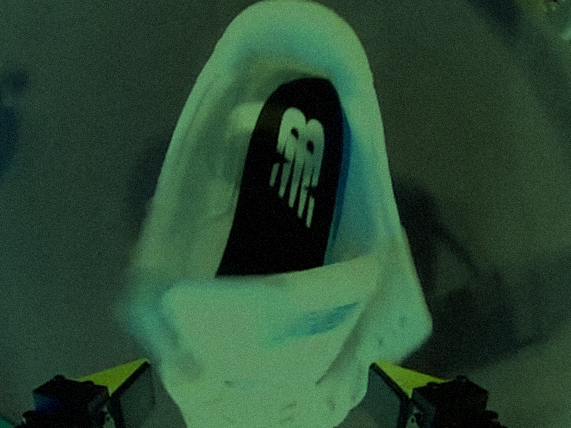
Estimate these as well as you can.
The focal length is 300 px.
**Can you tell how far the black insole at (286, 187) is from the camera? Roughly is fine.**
157 mm

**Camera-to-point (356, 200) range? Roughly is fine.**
129 mm

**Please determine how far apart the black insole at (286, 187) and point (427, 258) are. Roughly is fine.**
128 mm

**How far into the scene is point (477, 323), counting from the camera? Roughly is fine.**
216 mm

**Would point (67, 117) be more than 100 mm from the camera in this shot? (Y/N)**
Y

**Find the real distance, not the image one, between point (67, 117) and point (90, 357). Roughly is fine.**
199 mm

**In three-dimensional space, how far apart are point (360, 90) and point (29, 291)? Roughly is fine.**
285 mm

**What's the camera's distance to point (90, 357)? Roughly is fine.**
192 mm

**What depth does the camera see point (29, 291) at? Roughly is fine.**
186 mm

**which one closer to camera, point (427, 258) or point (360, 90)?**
Point (360, 90)

